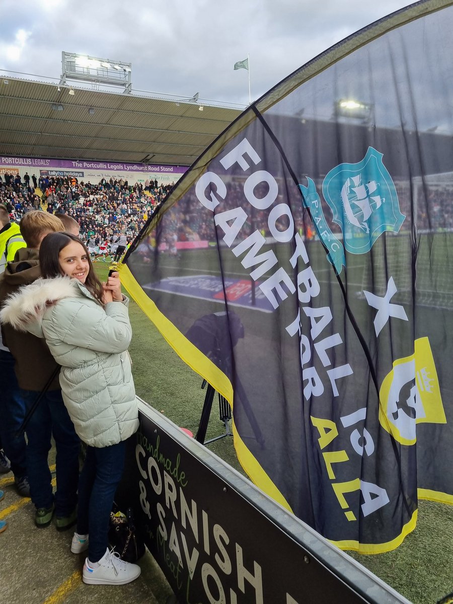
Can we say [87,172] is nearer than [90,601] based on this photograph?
No

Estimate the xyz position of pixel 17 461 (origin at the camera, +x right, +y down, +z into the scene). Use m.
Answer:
(-1.28, 0.98, 2.56)

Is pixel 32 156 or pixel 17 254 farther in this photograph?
pixel 32 156

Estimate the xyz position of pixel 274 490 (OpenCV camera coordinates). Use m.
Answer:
(0.17, 0.67, 1.48)

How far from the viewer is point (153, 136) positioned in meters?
22.7

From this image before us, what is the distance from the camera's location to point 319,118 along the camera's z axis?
4.22ft

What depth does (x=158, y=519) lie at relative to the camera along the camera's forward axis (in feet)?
5.89

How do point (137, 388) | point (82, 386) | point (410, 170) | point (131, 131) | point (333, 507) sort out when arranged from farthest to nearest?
point (131, 131)
point (137, 388)
point (82, 386)
point (333, 507)
point (410, 170)

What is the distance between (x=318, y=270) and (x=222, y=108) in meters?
21.7

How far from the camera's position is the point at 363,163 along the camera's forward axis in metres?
1.20

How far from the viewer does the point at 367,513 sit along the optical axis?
1302 mm

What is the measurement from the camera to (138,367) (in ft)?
16.8

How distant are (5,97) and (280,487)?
65.2ft

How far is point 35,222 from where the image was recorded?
7.13 ft

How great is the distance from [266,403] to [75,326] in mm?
758

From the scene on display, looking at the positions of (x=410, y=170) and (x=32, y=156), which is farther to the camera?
(x=32, y=156)

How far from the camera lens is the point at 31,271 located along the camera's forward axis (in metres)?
1.98

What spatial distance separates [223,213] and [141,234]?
0.41m

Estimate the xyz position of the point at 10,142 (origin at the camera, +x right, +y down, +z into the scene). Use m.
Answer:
(-10.82, -8.02, 20.95)

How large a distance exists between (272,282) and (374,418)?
0.53 metres

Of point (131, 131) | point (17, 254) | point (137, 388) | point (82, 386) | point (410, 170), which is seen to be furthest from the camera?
point (131, 131)

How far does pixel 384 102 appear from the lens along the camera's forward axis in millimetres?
1167

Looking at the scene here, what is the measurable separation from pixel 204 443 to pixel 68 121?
66.9 ft
